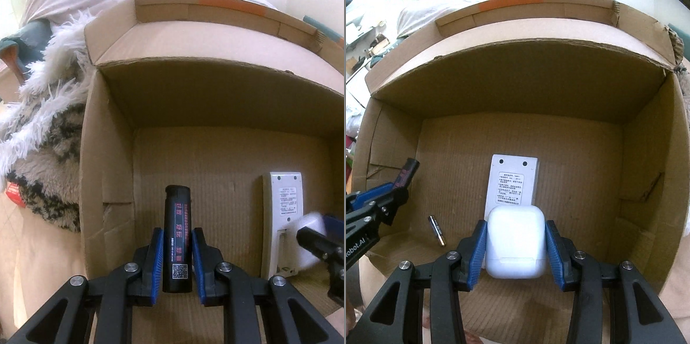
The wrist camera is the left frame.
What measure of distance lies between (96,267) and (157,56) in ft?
0.41

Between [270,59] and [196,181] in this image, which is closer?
[270,59]

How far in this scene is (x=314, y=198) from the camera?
17.4 centimetres

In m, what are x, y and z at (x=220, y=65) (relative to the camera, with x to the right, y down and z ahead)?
(0.027, -0.063, 0.090)

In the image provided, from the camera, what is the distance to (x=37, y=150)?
14.8 centimetres

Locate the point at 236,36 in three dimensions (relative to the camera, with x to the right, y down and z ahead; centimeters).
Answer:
(5.9, -12.9, 12.6)

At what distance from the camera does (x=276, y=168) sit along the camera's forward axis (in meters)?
0.18

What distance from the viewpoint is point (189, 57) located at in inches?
3.49

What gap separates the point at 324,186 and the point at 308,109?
0.395 ft

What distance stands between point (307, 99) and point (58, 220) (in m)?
0.28

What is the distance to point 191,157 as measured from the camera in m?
0.18

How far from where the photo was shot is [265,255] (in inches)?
6.22

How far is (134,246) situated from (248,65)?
0.18 meters

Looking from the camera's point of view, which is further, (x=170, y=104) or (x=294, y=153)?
(x=294, y=153)

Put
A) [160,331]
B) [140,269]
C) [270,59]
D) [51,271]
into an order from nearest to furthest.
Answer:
[140,269]
[270,59]
[160,331]
[51,271]

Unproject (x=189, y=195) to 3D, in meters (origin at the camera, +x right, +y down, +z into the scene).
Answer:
(0.012, 0.017, 0.127)

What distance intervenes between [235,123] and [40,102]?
0.23 m

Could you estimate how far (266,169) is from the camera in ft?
0.59

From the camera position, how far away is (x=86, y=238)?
76 millimetres

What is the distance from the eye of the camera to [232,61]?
88 millimetres

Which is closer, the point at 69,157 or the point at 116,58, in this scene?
the point at 116,58

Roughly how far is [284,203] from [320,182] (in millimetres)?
86

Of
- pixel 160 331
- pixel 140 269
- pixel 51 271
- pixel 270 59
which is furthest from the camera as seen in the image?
pixel 51 271
